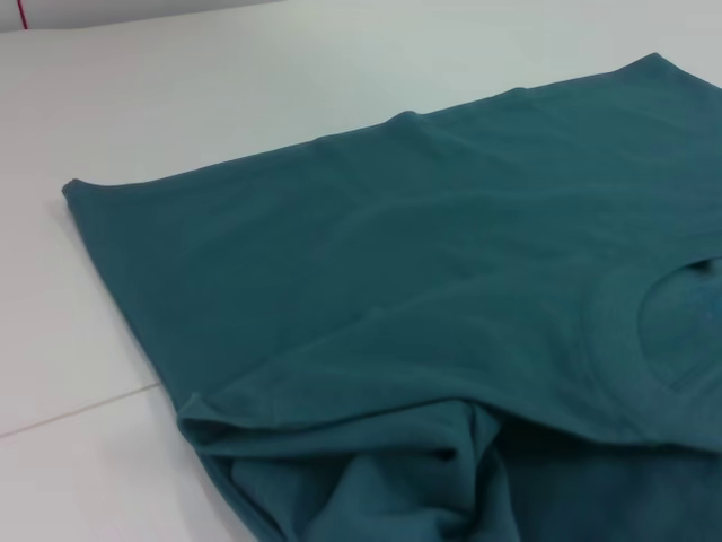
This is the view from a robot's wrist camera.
<question>Farther one, point [241, 121] or point [143, 475]?</question>
<answer>Point [241, 121]</answer>
<question>What is the distance between the camera and point [280, 289]?</question>
<answer>Around 0.371 m</answer>
<question>Tell me how far into the scene point [508, 346] sits, measured from the camera.</question>
<answer>Around 0.334 m</answer>
<question>Need to know if point [292, 445] is further from the camera than point [482, 163].</question>
<answer>No</answer>
<question>I want to know how far point [112, 377] is from the camera.</question>
<answer>Around 0.320 m</answer>
